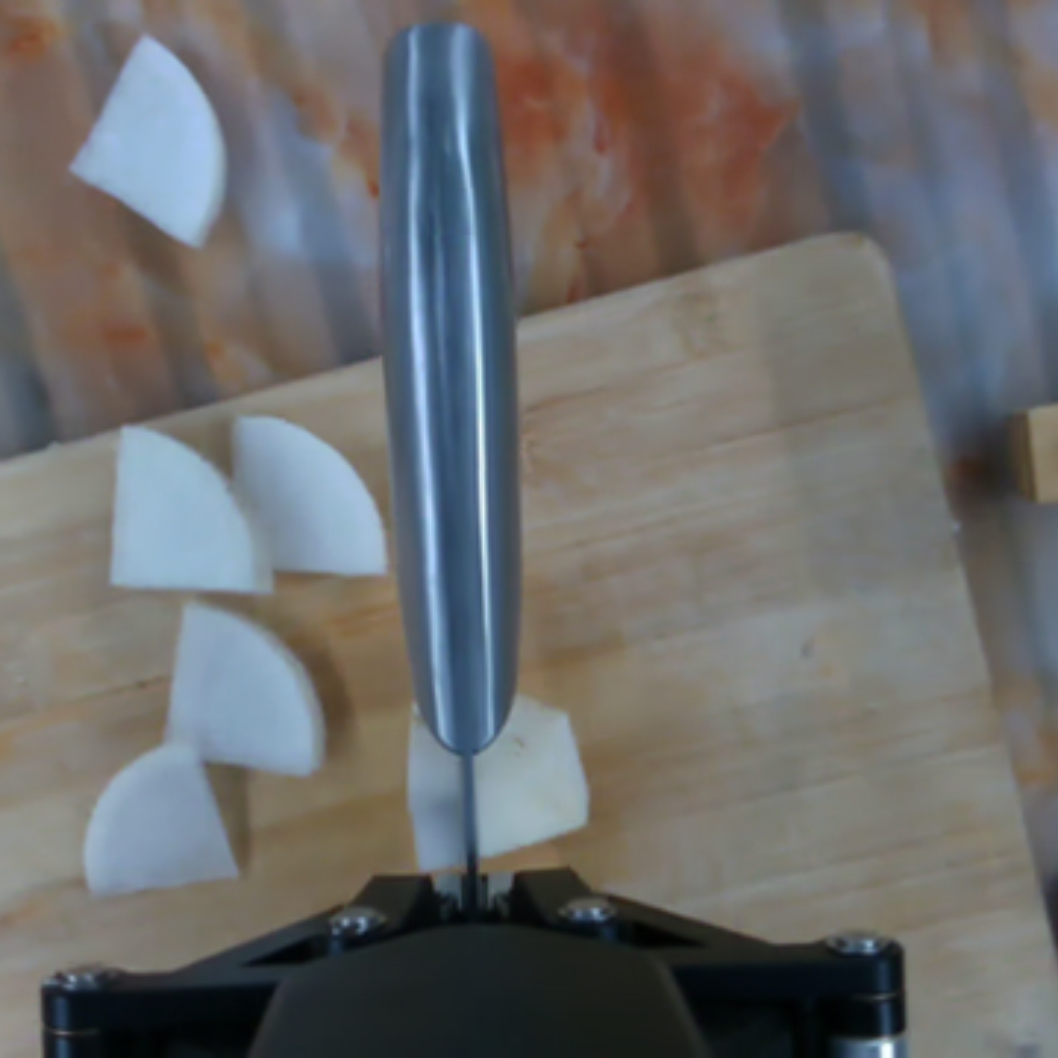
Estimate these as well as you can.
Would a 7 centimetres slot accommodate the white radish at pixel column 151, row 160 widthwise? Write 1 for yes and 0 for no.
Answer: 1
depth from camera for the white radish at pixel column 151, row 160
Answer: about 31.4 centimetres
